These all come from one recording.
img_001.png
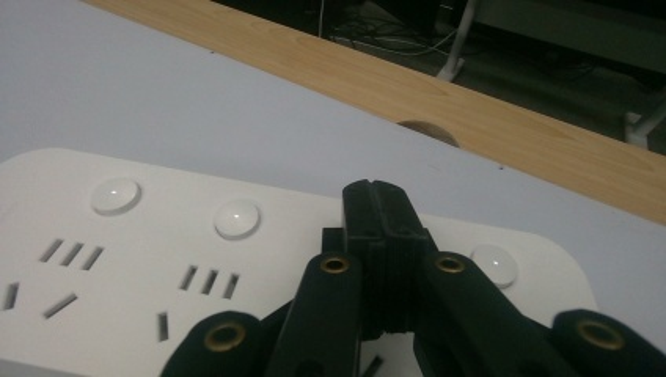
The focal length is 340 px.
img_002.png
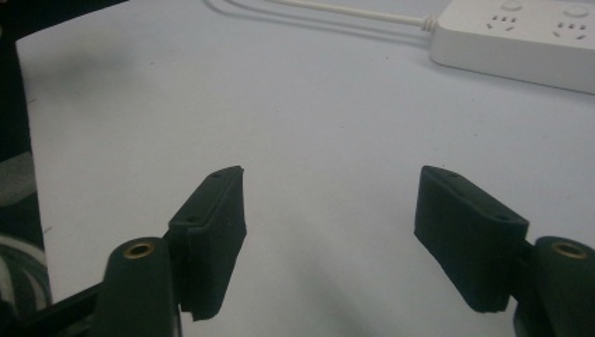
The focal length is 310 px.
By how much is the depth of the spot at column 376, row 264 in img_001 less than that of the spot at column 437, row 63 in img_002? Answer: 18.4 centimeters
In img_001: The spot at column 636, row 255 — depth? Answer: 15.3 centimeters
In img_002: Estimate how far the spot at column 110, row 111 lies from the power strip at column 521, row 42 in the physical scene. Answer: 33.7 centimeters
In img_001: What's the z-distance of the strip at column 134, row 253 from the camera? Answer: 10.0 centimeters
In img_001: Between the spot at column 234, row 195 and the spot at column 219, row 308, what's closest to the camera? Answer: The spot at column 219, row 308
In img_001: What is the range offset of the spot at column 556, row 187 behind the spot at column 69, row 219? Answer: 6.9 centimeters
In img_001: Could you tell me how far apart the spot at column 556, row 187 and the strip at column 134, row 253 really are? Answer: 19.1 centimeters
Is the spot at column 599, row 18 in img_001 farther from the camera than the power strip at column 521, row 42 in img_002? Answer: Yes
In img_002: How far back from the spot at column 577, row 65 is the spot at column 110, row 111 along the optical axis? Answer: 7.8 centimeters
